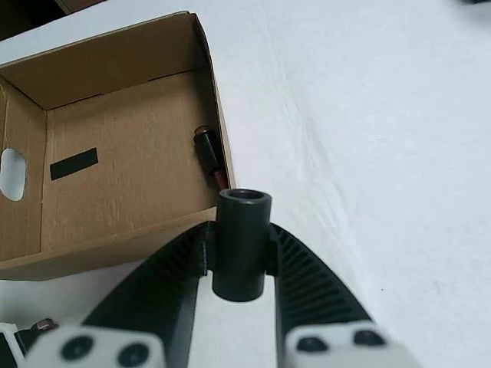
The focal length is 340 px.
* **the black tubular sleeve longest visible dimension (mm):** 44
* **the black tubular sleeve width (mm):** 19
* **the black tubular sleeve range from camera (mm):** 126
